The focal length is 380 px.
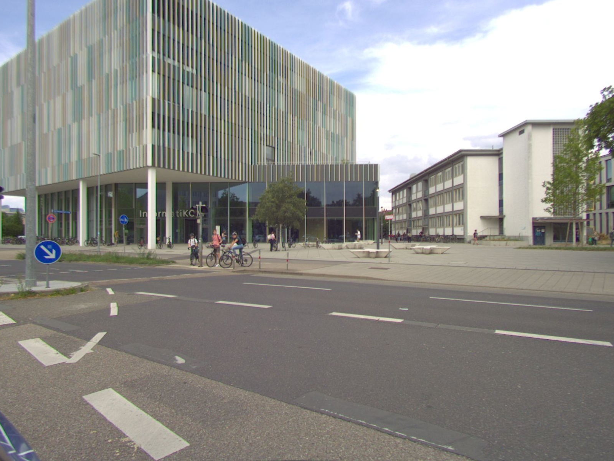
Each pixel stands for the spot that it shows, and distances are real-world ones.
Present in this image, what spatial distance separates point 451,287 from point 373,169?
129ft

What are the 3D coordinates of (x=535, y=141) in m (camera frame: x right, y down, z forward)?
(24.32, -9.23, 41.34)

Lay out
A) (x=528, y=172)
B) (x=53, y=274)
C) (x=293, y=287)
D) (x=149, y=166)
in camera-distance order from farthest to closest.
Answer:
(x=528, y=172) → (x=149, y=166) → (x=53, y=274) → (x=293, y=287)

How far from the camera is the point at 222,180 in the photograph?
47.6 m

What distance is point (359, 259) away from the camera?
21.1 m

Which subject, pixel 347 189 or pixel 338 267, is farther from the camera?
pixel 347 189

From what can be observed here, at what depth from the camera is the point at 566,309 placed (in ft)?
25.8

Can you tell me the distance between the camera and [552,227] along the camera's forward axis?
41.1 meters

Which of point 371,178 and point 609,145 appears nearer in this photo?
point 609,145

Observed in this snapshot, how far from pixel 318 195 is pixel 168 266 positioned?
31.4m

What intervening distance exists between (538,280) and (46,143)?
2316 inches

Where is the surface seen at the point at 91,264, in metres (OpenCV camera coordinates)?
(-12.88, 1.97, 22.59)

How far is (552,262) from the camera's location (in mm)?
17380

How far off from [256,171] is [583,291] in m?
42.4

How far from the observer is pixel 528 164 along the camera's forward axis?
1612 inches

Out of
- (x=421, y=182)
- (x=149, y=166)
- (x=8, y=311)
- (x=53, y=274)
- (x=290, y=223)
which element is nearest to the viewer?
(x=8, y=311)

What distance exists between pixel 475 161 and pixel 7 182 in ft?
223

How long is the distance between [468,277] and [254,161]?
133ft

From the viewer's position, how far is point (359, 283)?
1260 cm

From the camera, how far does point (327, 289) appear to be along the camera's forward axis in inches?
427

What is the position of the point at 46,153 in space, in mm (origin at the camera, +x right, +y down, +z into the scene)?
(-35098, -10098, 50767)

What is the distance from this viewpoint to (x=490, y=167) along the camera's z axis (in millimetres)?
47902

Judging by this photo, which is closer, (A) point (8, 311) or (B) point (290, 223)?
(A) point (8, 311)
